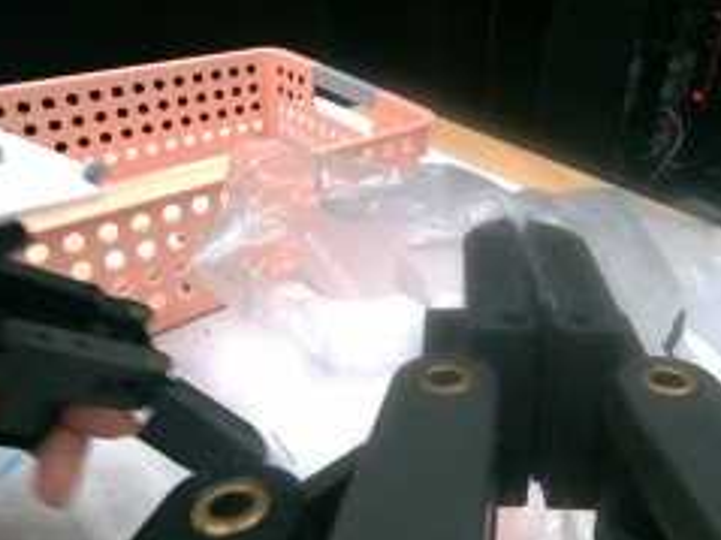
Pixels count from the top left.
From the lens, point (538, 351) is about 8.0 cm away.
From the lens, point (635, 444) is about 6.3 cm away.
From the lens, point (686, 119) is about 180.5 cm away.
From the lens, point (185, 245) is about 35.1 cm away.
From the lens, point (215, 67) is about 53.1 cm away.
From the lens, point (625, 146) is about 181.0 cm away.
